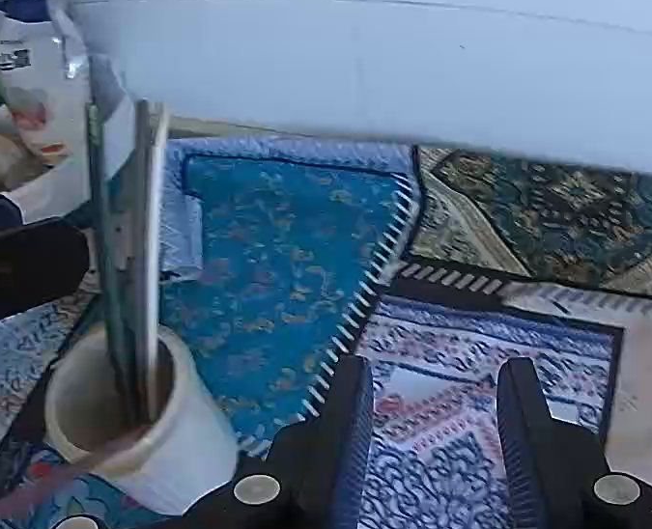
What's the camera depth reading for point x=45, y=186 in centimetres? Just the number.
42.7

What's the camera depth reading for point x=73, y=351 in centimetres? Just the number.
32.2

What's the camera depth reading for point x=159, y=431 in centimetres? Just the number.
27.9

